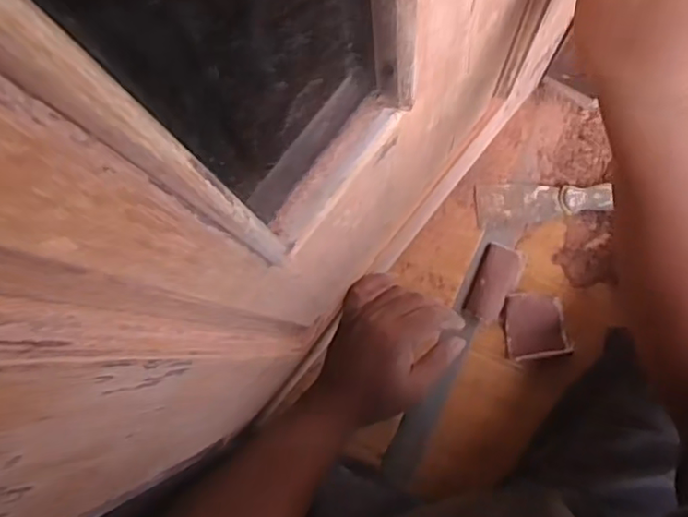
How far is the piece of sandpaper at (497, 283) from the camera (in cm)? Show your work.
Endpoints: (509, 248), (479, 321)
Physical span ≈ 8.4 cm
Span in the image = √((509 − 479)² + (321 − 248)²) = 79 px
Focal length ≈ 600 px
Distance from the camera = focal length × physical span ÷ span in the image = 600 × 8.4 ÷ 79 = 63.8 cm
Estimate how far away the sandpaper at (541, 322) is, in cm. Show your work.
Endpoints: (506, 345), (573, 345)
Physical span ≈ 7.1 cm
Span in the image = 573 − 506 = 67 px
Distance from the camera = focal length × physical span ÷ span in the image = 600 × 7.1 ÷ 67 = 63.6 cm
